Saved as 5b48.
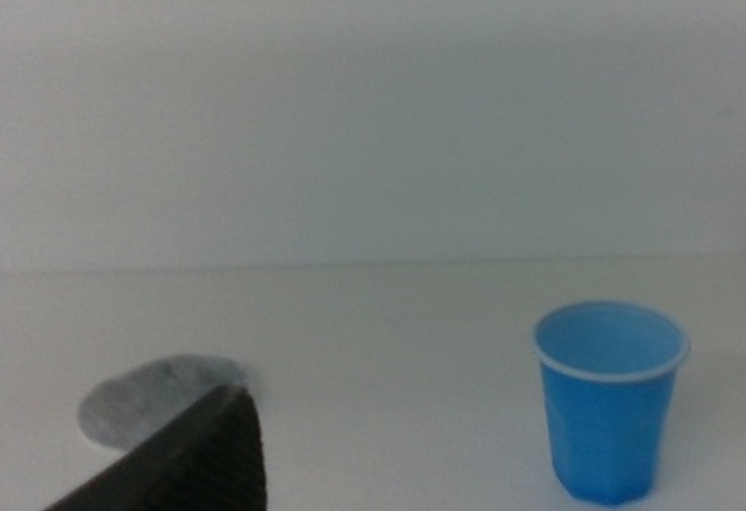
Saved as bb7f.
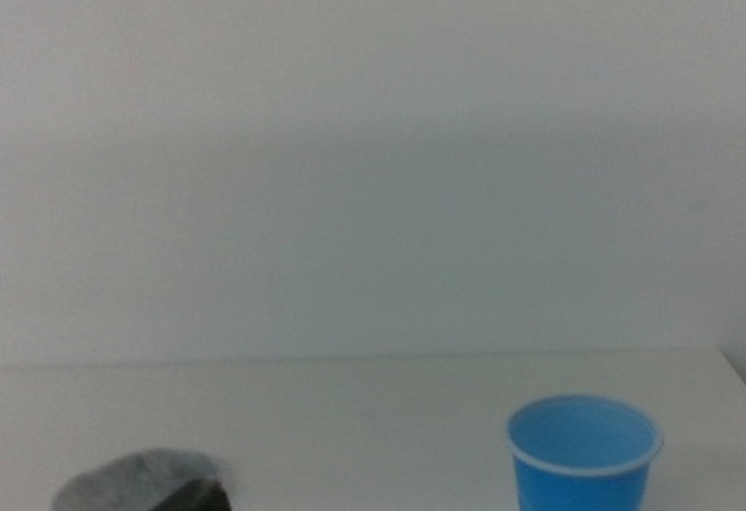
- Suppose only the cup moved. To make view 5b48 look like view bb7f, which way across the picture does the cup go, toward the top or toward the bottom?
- Toward the bottom
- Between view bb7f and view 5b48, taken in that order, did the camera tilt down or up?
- Down
